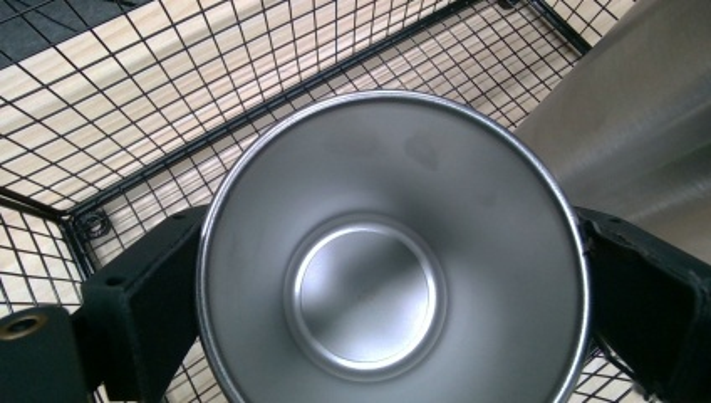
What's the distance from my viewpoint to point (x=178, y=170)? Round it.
~20 cm
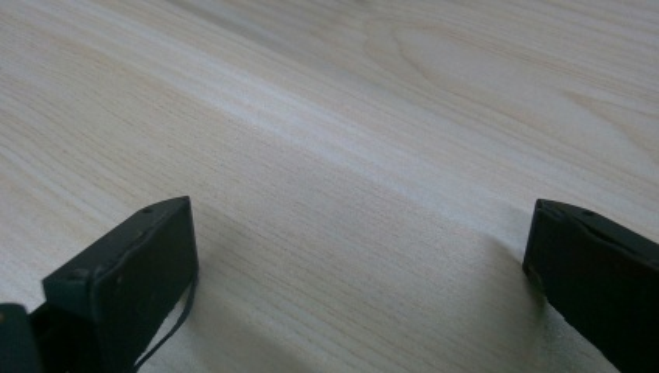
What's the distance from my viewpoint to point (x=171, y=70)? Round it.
~13 cm
